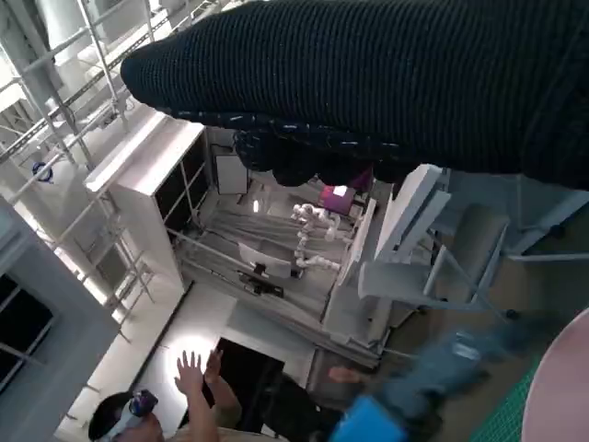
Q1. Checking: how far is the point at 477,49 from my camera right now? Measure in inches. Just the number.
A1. 2.3

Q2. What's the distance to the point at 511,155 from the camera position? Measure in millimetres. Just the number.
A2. 64

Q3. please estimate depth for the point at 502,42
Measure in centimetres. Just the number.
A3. 5.8

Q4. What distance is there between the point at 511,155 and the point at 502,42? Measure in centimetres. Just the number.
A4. 1.8

